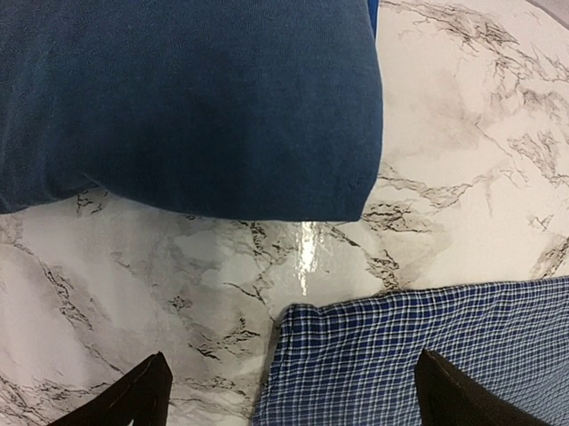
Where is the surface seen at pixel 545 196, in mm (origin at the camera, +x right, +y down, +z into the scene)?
(191, -17, 168)

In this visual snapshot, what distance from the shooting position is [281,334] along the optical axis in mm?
138

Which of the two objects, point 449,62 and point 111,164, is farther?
point 449,62

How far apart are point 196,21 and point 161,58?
1.7 cm

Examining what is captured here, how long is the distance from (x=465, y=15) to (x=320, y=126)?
0.186 m

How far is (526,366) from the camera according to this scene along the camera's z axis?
0.548ft

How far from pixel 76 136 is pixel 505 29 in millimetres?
285

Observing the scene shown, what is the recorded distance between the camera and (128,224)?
0.132 metres

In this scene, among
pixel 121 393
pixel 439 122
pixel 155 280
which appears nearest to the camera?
pixel 121 393

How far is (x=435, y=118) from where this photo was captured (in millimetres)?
153

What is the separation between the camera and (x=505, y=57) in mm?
164

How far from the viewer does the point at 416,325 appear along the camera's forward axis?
0.145 meters

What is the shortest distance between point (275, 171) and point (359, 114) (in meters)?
0.032

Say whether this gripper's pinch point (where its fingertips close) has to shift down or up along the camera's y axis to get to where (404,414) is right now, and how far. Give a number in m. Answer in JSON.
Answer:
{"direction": "down", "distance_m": 0.069}

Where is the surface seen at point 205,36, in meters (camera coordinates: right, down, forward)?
(-0.025, -0.054, 0.076)

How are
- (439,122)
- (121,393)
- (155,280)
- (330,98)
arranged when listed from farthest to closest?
1. (439,122)
2. (155,280)
3. (330,98)
4. (121,393)

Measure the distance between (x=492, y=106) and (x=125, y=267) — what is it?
241mm

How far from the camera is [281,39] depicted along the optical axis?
0.081m

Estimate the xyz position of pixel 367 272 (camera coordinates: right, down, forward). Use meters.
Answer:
(0.039, 0.027, 0.148)

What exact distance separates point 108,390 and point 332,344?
0.344 ft

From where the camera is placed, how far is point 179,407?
0.134m

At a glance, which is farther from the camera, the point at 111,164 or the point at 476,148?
the point at 476,148

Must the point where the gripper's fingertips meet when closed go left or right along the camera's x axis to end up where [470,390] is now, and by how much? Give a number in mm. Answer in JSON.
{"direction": "right", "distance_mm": 47}

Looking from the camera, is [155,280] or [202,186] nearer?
[202,186]

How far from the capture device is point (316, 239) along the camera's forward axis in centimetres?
14.4

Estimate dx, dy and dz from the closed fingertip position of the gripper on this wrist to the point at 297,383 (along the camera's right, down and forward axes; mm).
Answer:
(3, 32, 46)

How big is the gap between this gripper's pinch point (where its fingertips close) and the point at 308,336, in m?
0.044
